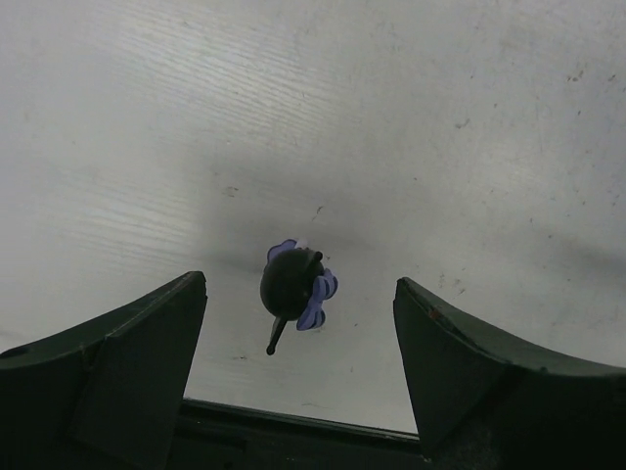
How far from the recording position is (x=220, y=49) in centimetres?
20.2

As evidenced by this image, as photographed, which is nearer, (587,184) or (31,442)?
(31,442)

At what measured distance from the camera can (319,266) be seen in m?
0.19

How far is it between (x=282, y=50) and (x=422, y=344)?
0.17 m

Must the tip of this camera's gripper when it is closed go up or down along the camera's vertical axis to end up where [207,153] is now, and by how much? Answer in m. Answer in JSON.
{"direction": "up", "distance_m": 0.065}

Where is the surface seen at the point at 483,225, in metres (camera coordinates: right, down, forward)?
(0.113, -0.009, 0.250)

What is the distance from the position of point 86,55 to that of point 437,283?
24.1 centimetres

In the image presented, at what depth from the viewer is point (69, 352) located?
0.236 feet

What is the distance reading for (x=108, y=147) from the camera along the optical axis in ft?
0.67

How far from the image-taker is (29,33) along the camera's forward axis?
0.616 ft

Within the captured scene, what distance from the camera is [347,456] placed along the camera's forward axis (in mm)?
279

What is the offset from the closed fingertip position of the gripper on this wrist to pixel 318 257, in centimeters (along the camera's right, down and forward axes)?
(0.9, -0.8, 4.4)

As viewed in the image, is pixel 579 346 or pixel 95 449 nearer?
pixel 95 449

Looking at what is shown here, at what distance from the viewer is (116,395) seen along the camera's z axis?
83 mm

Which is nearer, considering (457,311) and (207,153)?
(457,311)

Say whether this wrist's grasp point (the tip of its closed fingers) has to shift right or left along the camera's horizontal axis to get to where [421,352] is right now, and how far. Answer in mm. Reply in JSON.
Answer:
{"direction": "right", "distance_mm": 37}

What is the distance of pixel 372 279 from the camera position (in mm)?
248

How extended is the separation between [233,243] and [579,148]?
230 millimetres

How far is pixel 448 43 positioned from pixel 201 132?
0.15 meters

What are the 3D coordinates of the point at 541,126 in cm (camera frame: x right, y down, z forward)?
(14.5, -7.1, 24.0)

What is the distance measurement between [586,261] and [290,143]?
0.22 meters

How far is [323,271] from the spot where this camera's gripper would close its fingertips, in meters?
0.04

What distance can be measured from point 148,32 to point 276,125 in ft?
0.26

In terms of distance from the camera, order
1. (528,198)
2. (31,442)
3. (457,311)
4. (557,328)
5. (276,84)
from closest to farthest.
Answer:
(31,442) → (457,311) → (276,84) → (528,198) → (557,328)

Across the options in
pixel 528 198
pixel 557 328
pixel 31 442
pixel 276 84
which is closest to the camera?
pixel 31 442

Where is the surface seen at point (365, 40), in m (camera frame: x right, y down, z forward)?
(0.030, -0.110, 0.212)

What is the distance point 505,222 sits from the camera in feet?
0.83
